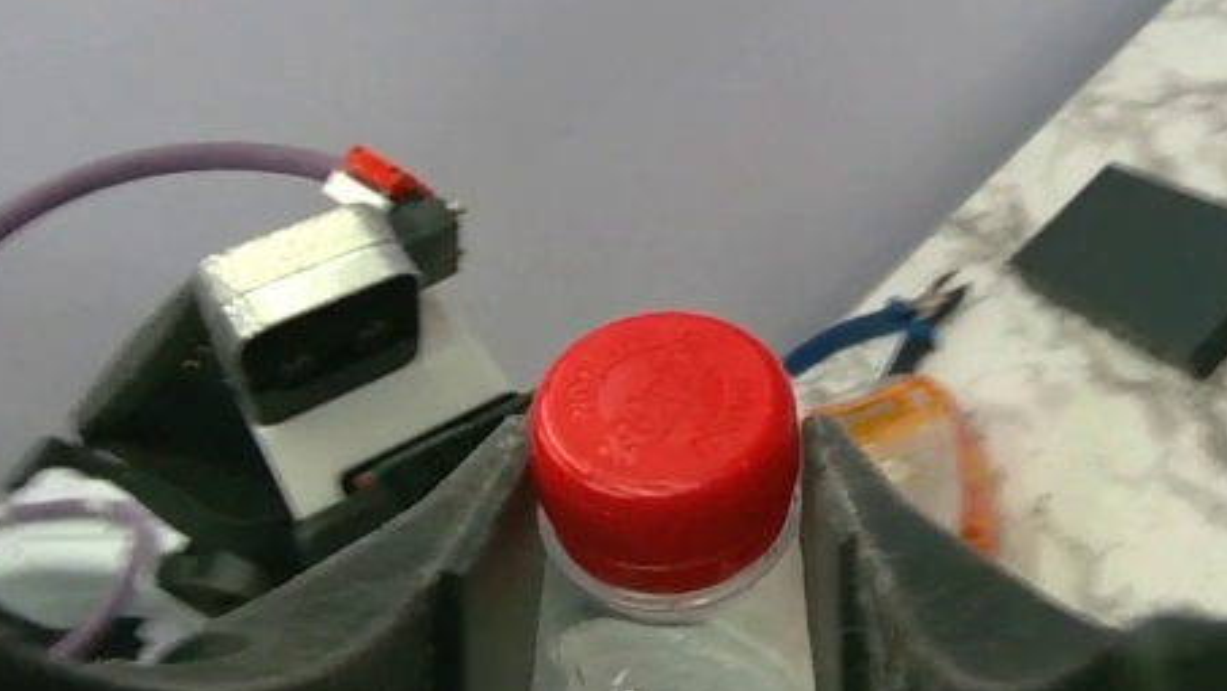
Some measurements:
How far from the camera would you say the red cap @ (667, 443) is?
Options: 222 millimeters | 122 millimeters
122 millimeters
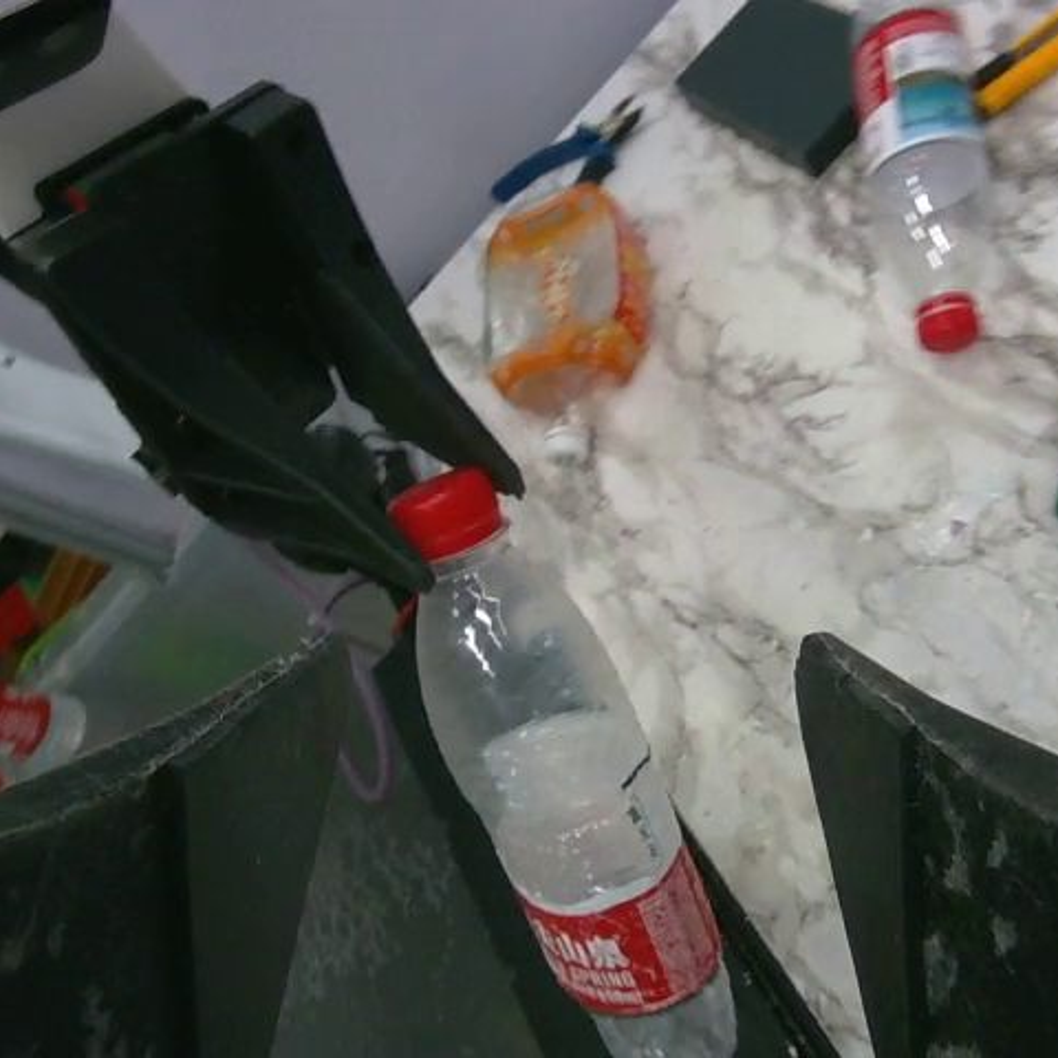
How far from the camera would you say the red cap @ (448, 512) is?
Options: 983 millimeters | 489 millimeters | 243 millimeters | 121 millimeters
243 millimeters
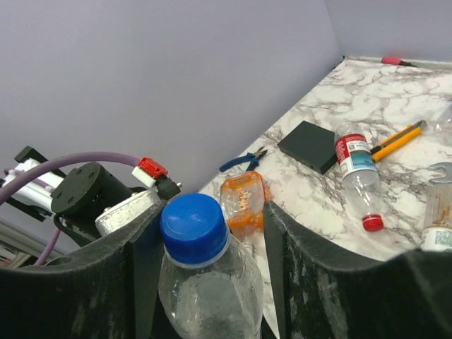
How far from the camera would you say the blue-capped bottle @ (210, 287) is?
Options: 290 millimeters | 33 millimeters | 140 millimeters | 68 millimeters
140 millimeters
